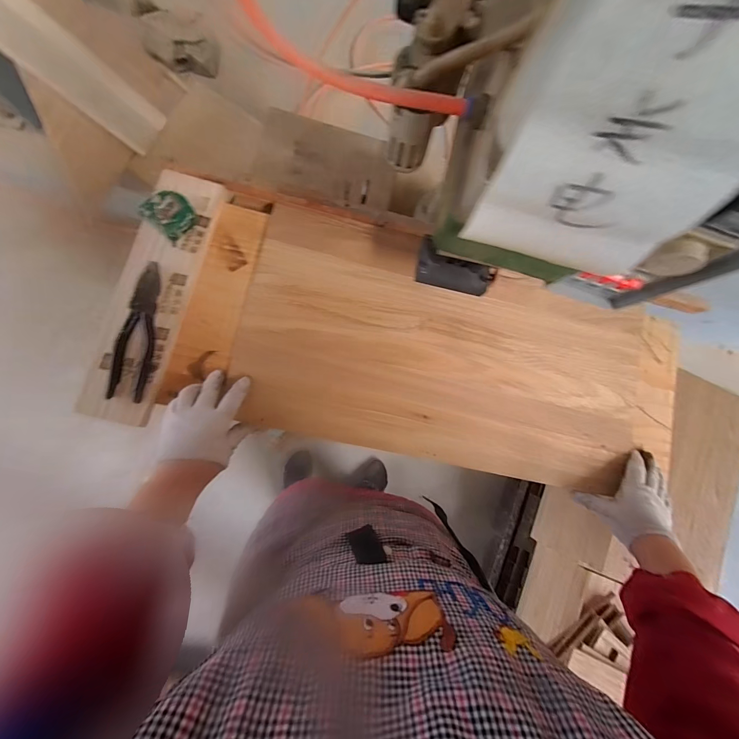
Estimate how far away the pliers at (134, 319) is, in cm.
45.5
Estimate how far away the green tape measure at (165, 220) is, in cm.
46.3
